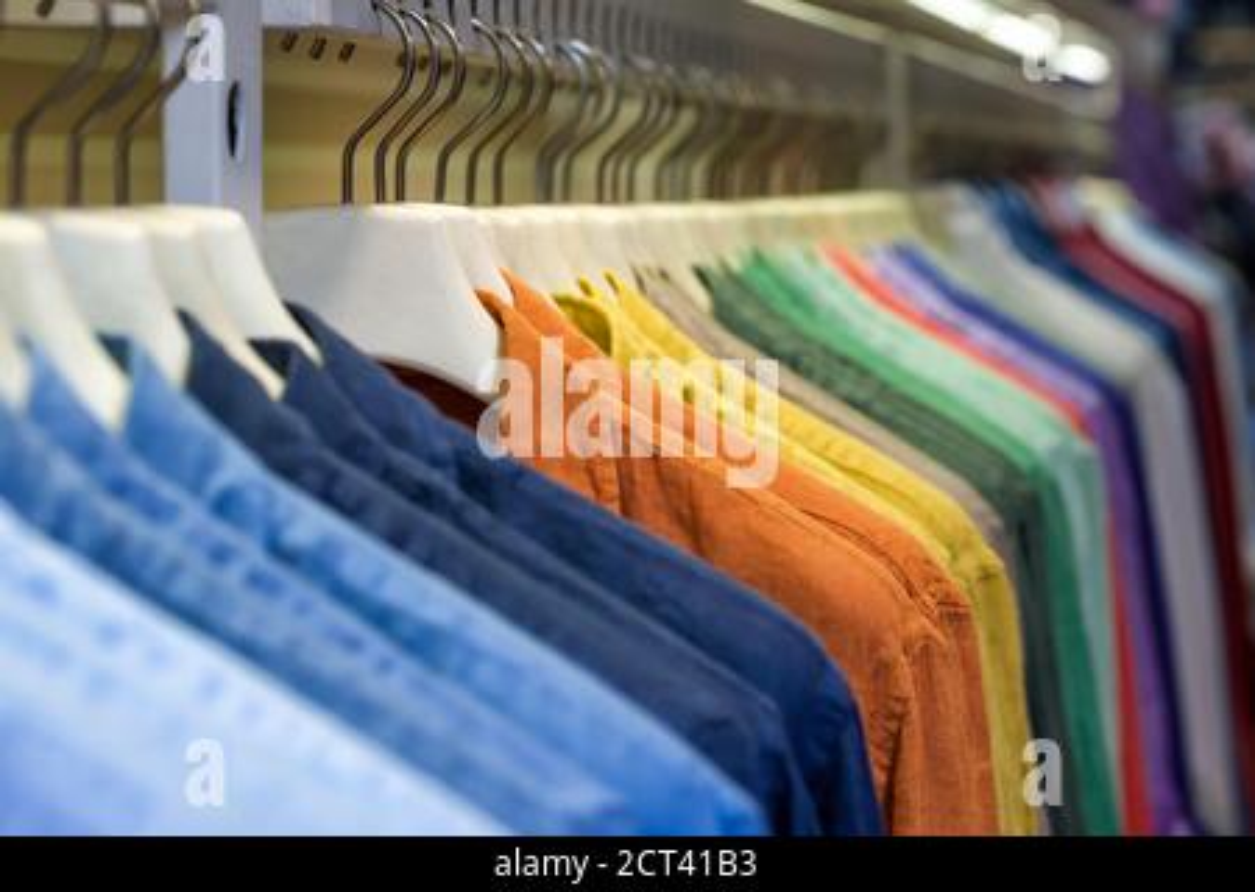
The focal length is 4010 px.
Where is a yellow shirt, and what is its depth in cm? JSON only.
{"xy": [863, 486], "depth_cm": 203.8}
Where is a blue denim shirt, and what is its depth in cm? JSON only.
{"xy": [447, 645], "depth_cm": 152.0}
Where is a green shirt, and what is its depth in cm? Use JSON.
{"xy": [988, 469], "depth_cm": 221.4}
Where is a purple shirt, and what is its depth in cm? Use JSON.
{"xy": [1116, 494], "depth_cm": 271.0}
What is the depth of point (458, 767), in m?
1.457
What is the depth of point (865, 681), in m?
1.814
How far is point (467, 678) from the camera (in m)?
1.519
